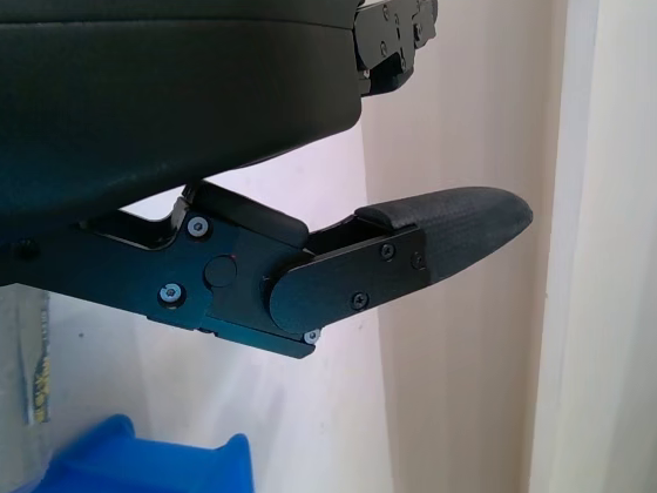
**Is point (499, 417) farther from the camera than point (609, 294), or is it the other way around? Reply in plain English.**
I'd go with point (499, 417).

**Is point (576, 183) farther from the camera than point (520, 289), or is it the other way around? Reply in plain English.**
I'd go with point (520, 289).

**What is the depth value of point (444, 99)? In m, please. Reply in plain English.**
Depth: 0.471 m.

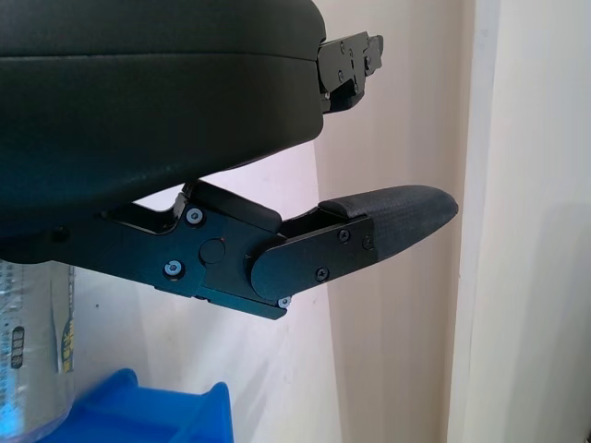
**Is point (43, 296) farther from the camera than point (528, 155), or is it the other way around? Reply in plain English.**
I'd go with point (528, 155).

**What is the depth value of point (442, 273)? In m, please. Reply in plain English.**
Depth: 0.526 m.

